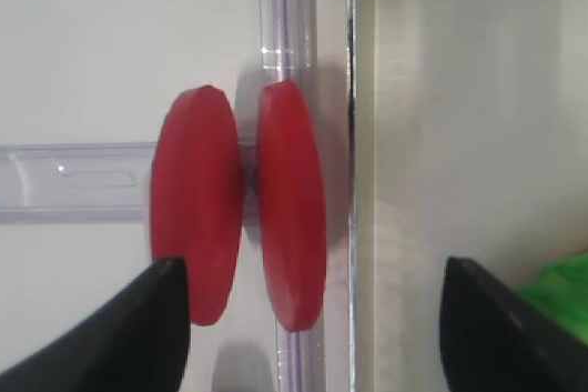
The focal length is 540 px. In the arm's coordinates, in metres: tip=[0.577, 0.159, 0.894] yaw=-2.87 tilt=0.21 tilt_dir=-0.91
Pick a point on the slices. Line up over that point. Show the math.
Slices: pixel (292, 202)
Spot straight below the gripper: (321, 233)
Error right in the picture ≈ -0.008 m
Error up in the picture ≈ 0.008 m
Picture right, in the arm's axes = (cos(yaw), sin(yaw)) = (cos(-2.87), sin(-2.87)) = (-0.963, -0.268)
Picture up, in the arm's axes = (-sin(yaw), cos(yaw)) = (0.268, -0.963)
Move = error right * picture right + error up * picture up = -0.008 * (-0.963, -0.268) + 0.008 * (0.268, -0.963) = (0.010, -0.006) m
Target = tip + move = (0.577, 0.159) + (0.010, -0.006) = (0.587, 0.153) m
Distance to move = sqrt(0.010^2 + (-0.006)^2) = 0.012 m
Lined up before moving (within 0.02 m)? 0.012 < 0.02, so yes
